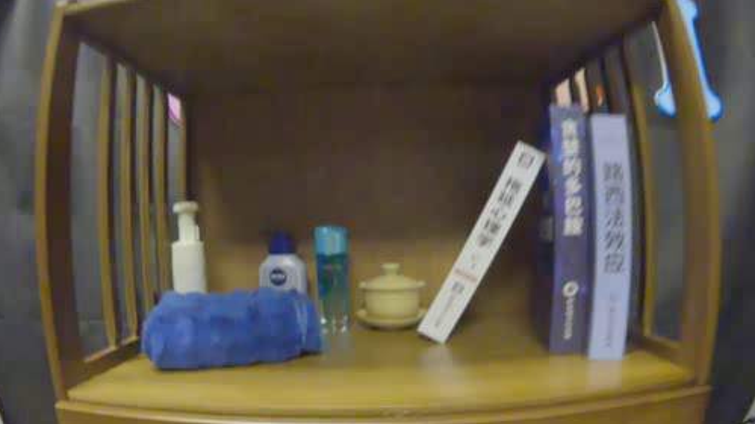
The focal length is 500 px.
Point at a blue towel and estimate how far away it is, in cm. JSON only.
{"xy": [253, 324], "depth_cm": 45.0}
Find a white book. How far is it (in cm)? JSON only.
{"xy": [522, 165], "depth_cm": 48.2}
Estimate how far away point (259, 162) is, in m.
0.672
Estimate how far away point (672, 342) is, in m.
0.373
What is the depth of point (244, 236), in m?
0.681
